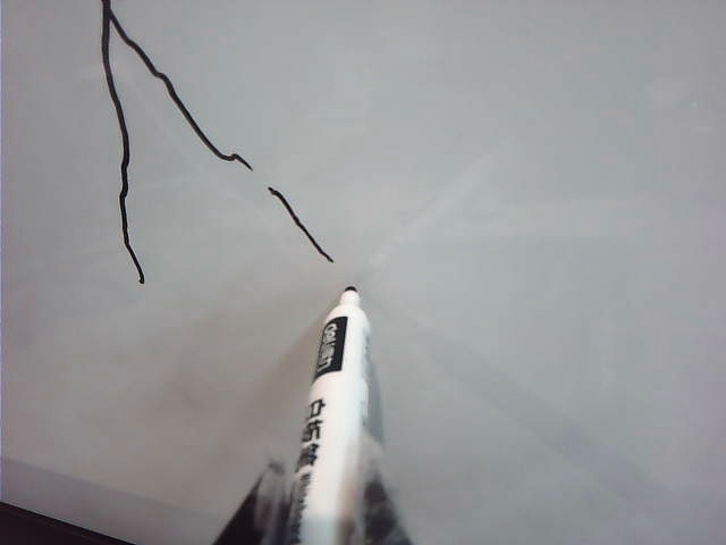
Judge whether point x=445, y=453 lies more than 3.8 inches away from the camera. (yes/no)
yes
In this picture, how far from the camera is point x=699, y=489? Roughly is fine.
7 inches
How far apart are point x=445, y=453 and point x=199, y=33 in real space, point to point? Roughly is fine.
7 inches
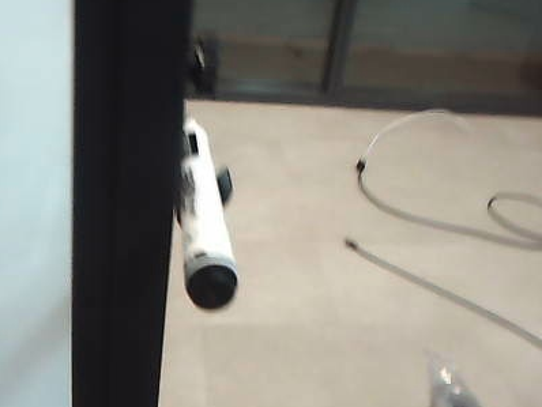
Judge whether point x=181, y=349 lies more than 69 inches away from the camera. (yes/no)
no
In this picture, how far from the camera is point x=485, y=199? Roughly is fine.
82 inches
How far apart are point x=390, y=252 and point x=262, y=44 in real space, point to point? Roughly is fine.
42 inches
